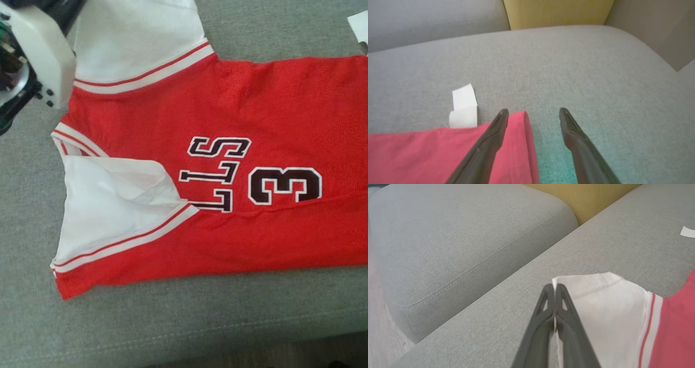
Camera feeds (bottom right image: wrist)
| how much farther the point at (565, 217) is than the point at (620, 326) | 33.8cm. |
| 3D distance between the point at (511, 268) and the point at (620, 326) | 31.4cm. |
| the point at (616, 249) range from camera | 27.2cm. |
| depth reading for the point at (384, 218) | 66.7cm. |
